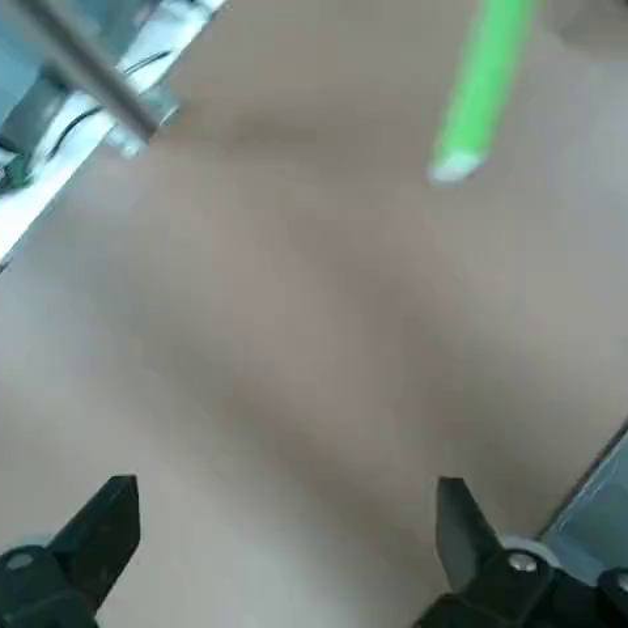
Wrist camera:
Would you say the green pen at <483, 81> is less than 30 cm from the gripper's fingertips?
yep
